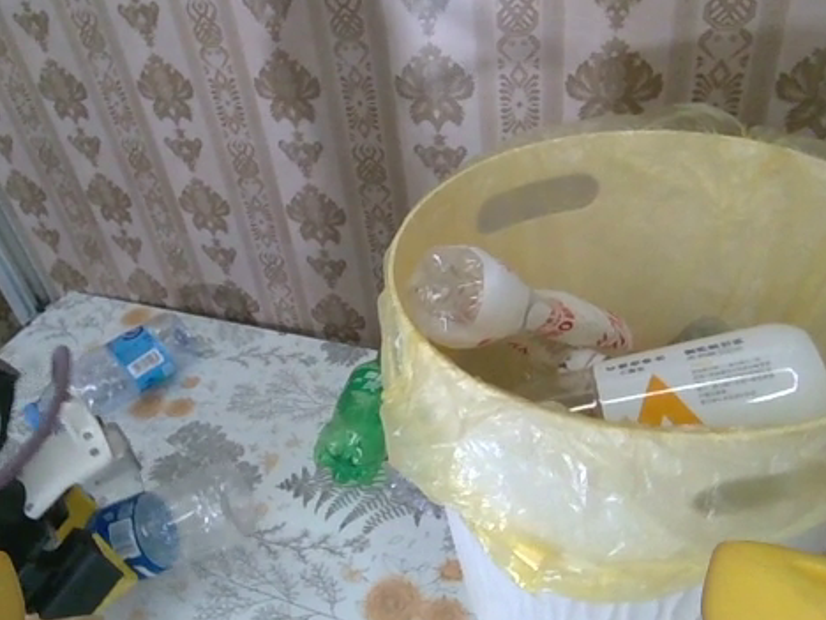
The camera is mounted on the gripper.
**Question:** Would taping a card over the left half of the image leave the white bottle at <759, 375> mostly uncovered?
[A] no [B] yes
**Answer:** B

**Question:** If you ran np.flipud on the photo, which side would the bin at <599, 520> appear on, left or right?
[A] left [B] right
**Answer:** B

